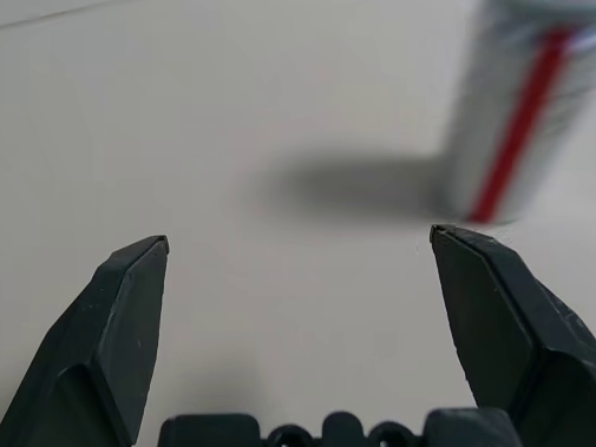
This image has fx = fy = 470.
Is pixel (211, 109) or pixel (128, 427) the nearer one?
Pixel (128, 427), by the look of it.
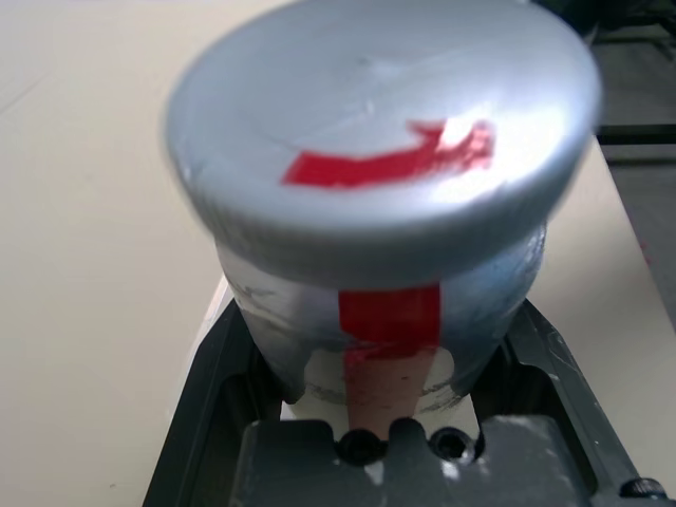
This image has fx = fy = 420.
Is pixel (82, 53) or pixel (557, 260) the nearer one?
Pixel (557, 260), by the look of it.
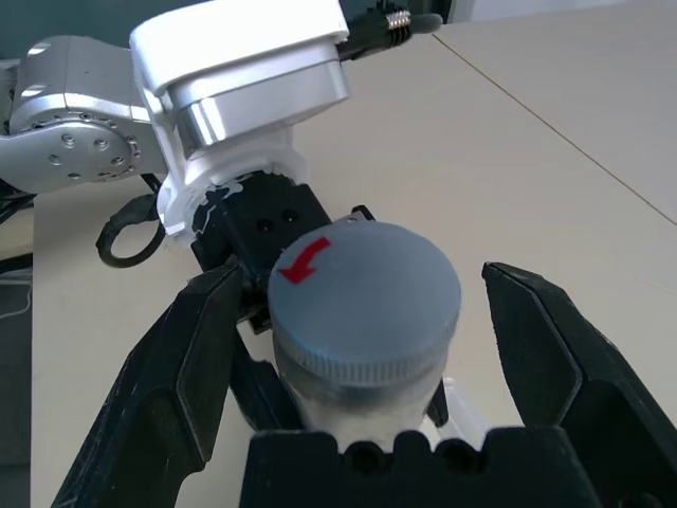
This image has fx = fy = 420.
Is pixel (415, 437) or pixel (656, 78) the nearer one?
Pixel (415, 437), by the look of it.
